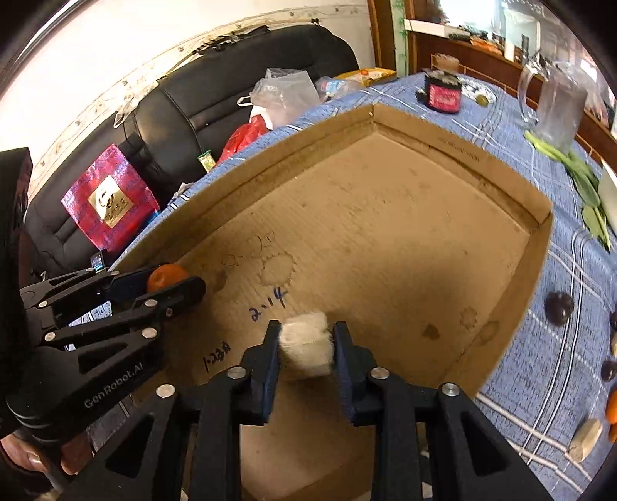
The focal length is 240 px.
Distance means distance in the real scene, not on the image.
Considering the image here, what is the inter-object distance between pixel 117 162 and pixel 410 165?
2.859ft

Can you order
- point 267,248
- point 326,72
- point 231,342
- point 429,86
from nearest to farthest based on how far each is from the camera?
point 231,342
point 267,248
point 429,86
point 326,72

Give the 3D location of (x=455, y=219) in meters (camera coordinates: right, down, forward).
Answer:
(0.115, -0.036, 0.153)

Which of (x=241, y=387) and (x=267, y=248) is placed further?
(x=267, y=248)

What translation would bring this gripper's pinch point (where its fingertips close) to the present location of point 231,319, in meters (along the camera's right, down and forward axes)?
(-0.048, -0.002, 0.016)

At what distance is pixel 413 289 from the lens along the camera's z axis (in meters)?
0.134

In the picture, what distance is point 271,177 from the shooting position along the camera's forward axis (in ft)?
0.636

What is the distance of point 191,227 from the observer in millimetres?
176

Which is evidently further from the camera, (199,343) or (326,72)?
(326,72)

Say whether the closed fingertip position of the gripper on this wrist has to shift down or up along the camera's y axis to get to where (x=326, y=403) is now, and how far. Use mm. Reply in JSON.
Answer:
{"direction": "down", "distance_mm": 37}

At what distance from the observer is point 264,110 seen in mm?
591

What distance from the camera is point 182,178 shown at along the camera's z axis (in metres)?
0.796

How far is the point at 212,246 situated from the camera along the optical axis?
0.593ft

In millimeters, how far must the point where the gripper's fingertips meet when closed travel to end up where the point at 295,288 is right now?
30

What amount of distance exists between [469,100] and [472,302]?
1.267ft

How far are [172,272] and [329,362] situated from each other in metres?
0.115

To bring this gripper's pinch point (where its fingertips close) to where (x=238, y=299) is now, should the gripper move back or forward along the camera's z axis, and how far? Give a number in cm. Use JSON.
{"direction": "forward", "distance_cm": 2.2}

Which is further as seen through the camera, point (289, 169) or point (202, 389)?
point (289, 169)

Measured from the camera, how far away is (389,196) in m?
0.173

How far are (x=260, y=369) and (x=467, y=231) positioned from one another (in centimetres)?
16.5

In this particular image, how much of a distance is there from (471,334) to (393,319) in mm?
53

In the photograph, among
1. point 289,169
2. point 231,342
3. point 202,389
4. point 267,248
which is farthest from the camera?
point 289,169

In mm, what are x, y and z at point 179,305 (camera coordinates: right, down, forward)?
(-73, 23, 123)

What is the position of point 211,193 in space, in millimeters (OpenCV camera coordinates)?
(-74, -57, 171)

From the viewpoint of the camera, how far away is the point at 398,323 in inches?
4.95

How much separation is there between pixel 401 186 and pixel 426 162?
0.050 m

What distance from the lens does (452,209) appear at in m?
0.157
